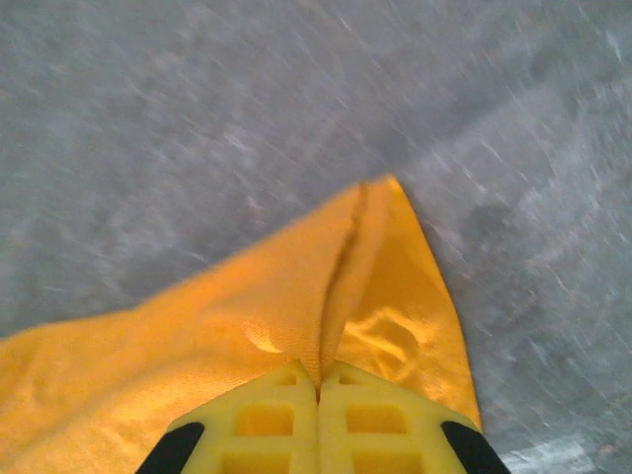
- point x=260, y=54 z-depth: 23.1 cm
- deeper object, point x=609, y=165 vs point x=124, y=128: point x=124, y=128
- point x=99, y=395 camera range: 27.3 cm
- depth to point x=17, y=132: 32.8 cm
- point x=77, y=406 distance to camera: 28.5 cm
